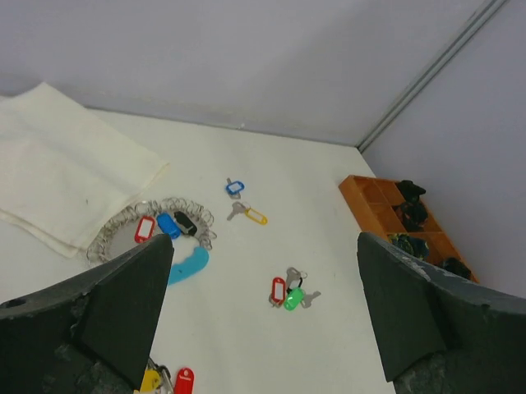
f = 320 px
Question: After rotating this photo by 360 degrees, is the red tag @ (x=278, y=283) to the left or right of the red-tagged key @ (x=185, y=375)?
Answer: Right.

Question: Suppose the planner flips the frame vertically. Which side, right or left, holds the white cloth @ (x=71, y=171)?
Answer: Left.

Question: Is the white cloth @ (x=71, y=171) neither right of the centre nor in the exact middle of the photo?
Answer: Yes.

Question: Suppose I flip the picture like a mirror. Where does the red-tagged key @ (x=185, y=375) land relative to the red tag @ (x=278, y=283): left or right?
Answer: Right.

